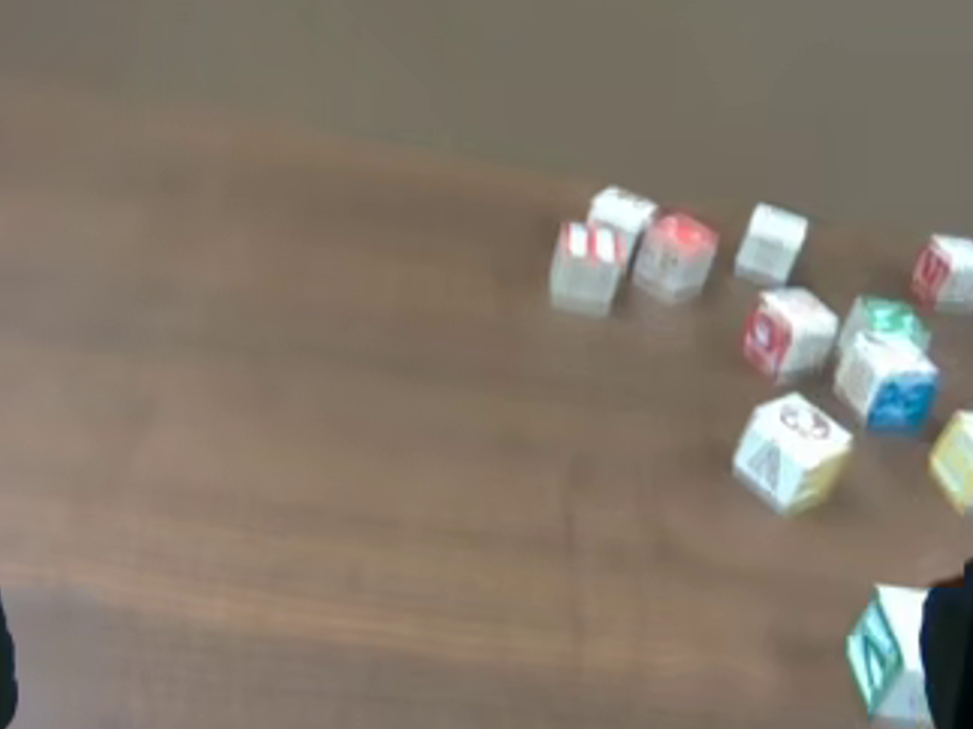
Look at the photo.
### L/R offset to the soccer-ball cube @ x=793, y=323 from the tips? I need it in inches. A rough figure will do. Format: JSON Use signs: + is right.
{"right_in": 6}

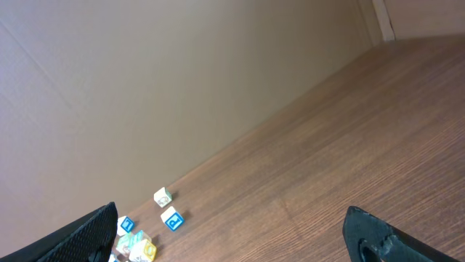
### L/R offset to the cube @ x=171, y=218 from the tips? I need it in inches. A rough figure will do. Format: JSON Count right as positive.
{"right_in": -4}

